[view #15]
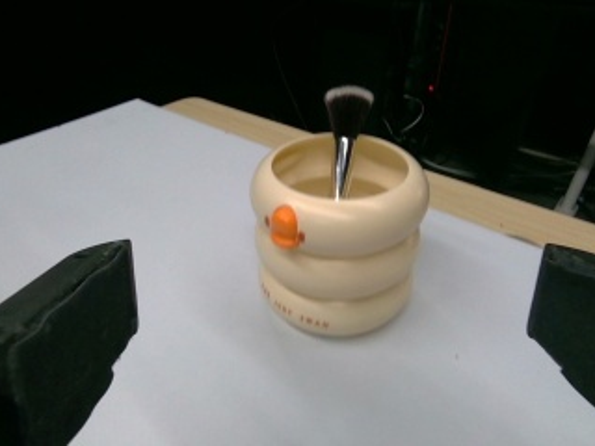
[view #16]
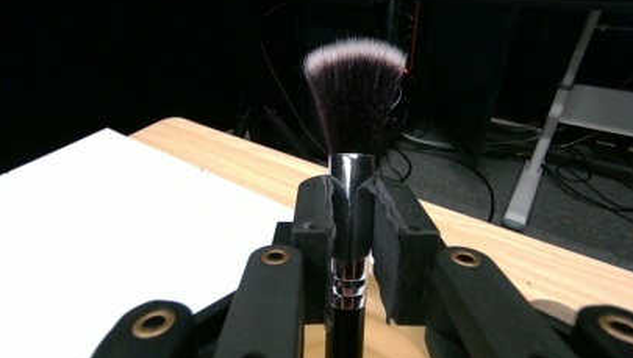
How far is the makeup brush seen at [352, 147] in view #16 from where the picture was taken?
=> 8.3 centimeters.
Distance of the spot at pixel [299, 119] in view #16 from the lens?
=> 139.0 centimeters.
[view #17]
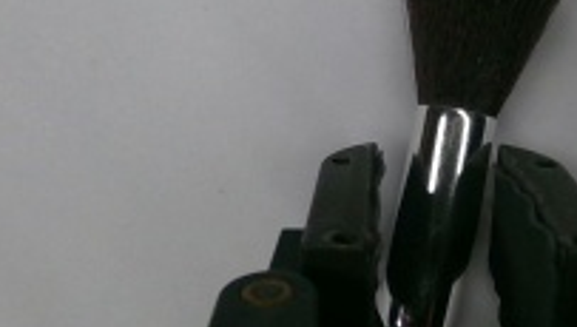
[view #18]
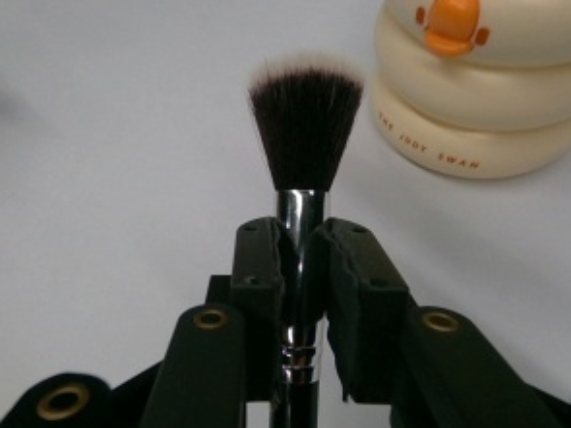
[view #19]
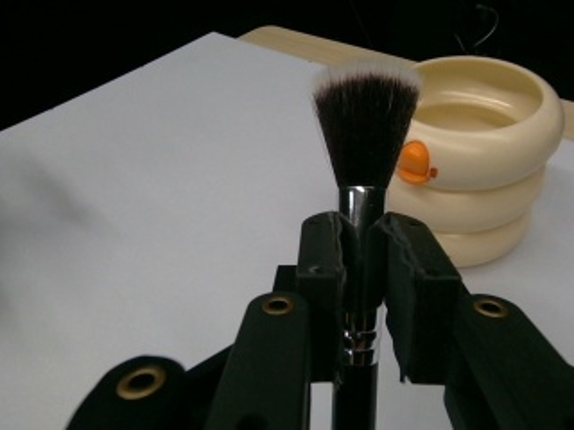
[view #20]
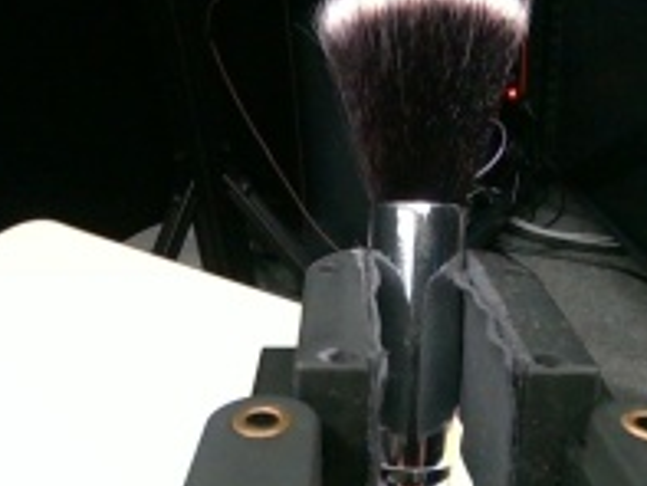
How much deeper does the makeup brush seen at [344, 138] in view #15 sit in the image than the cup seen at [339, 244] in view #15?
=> 4.5 centimeters.
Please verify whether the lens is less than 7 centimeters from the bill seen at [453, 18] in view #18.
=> Nope.
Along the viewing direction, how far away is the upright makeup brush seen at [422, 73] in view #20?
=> 7.9 centimeters.
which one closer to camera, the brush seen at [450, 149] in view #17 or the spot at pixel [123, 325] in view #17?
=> The brush seen at [450, 149] in view #17.
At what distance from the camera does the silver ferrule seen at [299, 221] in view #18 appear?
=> 8.4 centimeters.
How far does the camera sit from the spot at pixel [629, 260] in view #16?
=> 106.2 centimeters.
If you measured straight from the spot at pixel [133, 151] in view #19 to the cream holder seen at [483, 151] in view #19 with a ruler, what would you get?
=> 33.5 centimeters.
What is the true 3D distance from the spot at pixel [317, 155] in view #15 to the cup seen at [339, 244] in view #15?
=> 8.7 centimeters.
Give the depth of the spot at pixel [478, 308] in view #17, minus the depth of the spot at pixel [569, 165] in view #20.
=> -149.2 centimeters.
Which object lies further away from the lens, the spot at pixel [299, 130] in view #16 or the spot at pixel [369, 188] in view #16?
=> The spot at pixel [299, 130] in view #16.
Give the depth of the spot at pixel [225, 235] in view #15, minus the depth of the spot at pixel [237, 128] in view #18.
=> 9.1 centimeters.
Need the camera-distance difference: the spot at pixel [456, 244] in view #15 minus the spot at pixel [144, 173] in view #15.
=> -10.6 centimeters.
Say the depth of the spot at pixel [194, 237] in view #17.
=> 12.0 centimeters.
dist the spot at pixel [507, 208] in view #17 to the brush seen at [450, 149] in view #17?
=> 1.1 centimeters.
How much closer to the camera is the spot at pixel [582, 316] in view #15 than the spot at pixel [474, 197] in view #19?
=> 11.8 centimeters.
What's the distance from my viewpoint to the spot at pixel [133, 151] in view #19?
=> 40.2 centimeters.
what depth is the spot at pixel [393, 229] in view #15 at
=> 20.8 centimeters.
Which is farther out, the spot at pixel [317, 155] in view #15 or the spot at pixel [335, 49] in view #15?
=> The spot at pixel [335, 49] in view #15.
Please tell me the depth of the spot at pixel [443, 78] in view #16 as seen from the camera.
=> 143.3 centimeters.
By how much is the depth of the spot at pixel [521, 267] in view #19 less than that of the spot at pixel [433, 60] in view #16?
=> 124.8 centimeters.
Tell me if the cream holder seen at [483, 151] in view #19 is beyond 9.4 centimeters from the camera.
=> Yep.
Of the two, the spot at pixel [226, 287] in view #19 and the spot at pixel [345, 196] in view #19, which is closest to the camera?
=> The spot at pixel [345, 196] in view #19.
